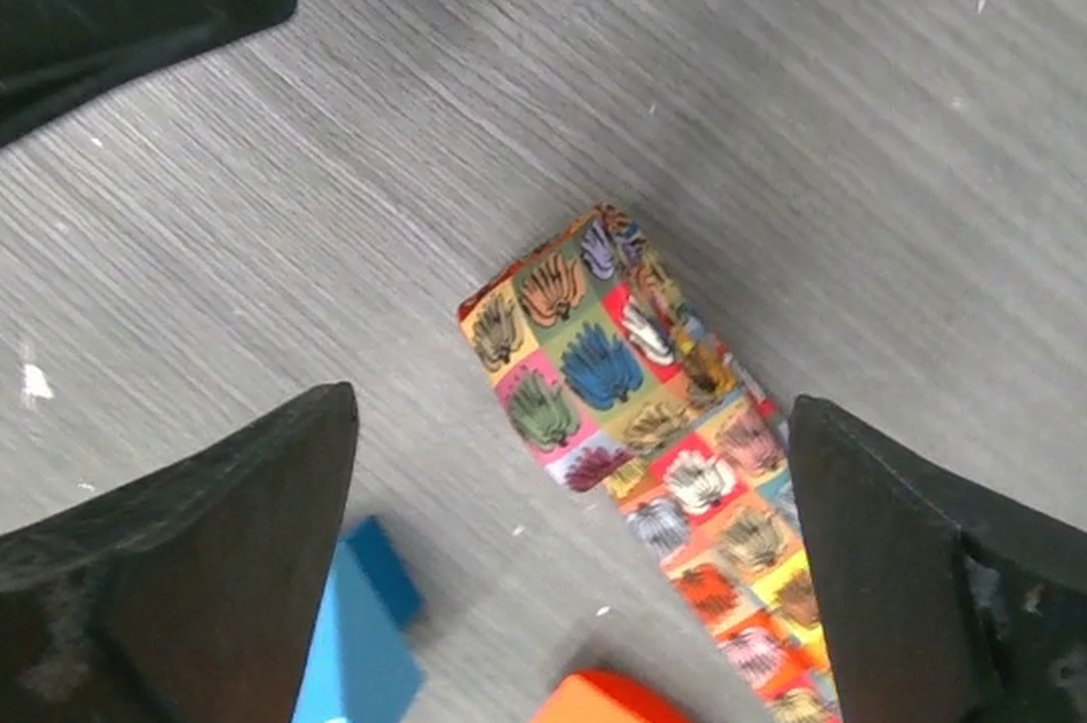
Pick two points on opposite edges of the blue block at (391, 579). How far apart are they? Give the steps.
Physical span: about 3.3 cm
Edges: (357, 524), (414, 616)
Span in the image = sqrt((414 - 357)^2 + (616 - 524)^2) = 108 px
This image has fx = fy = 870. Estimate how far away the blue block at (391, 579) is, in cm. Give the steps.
Distance = focal length * physical span / span in the image = 870 * 3.3 / 108 = 26.6 cm
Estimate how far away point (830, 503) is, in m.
0.123
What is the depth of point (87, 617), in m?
0.070
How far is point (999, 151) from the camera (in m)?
0.220
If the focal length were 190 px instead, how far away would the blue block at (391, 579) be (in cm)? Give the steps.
Distance = focal length * physical span / span in the image = 190 * 3.3 / 108 = 5.8 cm
